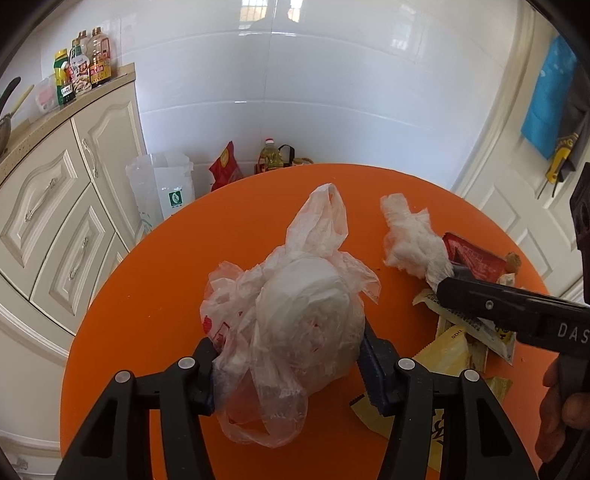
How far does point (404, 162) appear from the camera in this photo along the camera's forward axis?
86.2 cm

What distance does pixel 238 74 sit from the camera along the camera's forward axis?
0.617 meters

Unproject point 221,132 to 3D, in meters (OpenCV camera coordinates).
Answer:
(-0.279, -0.411, 0.798)

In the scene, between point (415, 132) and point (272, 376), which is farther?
point (415, 132)

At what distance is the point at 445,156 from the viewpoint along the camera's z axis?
2.643 feet

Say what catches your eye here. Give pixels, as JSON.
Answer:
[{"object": "crumpled clear plastic bag", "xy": [302, 308]}, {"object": "round orange table", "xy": [152, 296]}, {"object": "oil bottle", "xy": [270, 155]}]

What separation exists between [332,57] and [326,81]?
92 mm

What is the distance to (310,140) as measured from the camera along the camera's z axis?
2.709ft

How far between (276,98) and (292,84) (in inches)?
2.92

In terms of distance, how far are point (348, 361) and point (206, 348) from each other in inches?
2.46

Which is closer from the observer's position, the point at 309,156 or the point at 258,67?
the point at 258,67

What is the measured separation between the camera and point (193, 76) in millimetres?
600

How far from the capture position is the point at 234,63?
1.916 feet

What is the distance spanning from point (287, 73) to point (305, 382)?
2.634 feet

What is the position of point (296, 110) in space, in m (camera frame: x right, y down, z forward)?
(0.007, -0.453, 0.729)

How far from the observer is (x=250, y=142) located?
839 mm

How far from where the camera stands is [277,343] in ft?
0.261
